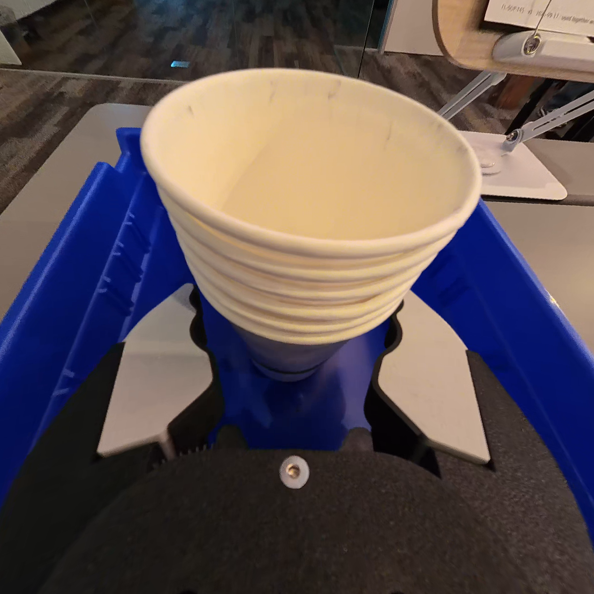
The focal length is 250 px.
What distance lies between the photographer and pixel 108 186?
133mm

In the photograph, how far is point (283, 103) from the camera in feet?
0.31

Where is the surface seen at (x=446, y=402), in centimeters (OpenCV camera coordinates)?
(4.1, 2.9, 6.8)

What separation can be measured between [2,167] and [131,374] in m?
2.14

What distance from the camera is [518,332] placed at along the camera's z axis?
11.9 cm

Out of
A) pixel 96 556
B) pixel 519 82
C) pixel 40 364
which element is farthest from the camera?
pixel 519 82

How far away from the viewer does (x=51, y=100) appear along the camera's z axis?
1784mm

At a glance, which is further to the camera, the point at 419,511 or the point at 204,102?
the point at 204,102

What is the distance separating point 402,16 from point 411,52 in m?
0.39

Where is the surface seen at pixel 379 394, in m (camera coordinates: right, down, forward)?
(0.023, 0.027, 0.069)

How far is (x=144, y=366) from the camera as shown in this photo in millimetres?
76

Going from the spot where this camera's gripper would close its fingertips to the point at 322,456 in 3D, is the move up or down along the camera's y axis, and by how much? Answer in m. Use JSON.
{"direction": "down", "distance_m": 0.041}

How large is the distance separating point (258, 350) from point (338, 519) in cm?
8.0

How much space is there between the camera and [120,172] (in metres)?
0.14

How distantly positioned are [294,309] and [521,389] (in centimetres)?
12.4

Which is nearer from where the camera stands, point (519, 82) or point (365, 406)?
point (365, 406)

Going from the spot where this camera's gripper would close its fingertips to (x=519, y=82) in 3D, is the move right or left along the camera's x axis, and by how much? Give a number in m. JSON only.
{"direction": "right", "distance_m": 1.891}

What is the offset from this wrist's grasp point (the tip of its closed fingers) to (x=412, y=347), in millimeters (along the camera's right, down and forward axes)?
(40, 25, -59)

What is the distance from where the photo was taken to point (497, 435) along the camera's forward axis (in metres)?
0.06

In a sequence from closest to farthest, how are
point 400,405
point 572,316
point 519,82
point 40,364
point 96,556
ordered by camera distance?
point 96,556 → point 400,405 → point 40,364 → point 572,316 → point 519,82

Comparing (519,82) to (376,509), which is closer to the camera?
(376,509)

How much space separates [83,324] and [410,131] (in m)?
0.15

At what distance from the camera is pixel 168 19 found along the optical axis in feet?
9.85

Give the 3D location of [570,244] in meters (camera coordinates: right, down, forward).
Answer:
(0.318, -0.061, 0.289)

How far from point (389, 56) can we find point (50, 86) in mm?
3337

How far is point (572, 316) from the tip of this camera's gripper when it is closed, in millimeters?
277

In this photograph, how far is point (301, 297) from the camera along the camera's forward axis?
2.43 inches
